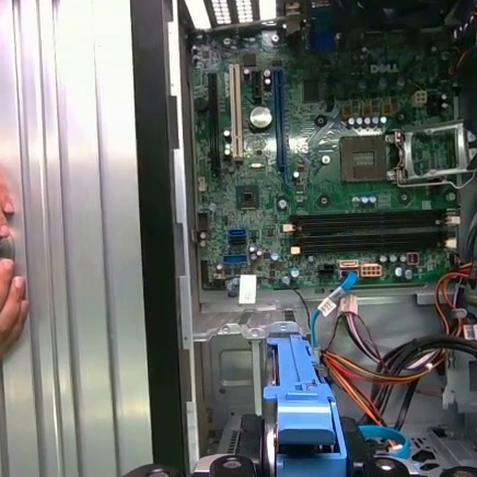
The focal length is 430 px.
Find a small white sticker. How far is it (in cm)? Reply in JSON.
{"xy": [246, 280], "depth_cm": 35.3}
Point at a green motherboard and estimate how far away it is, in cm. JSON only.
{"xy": [303, 207], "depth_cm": 40.6}
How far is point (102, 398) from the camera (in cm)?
43.4
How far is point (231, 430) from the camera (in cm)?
40.4
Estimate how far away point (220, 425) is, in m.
0.424
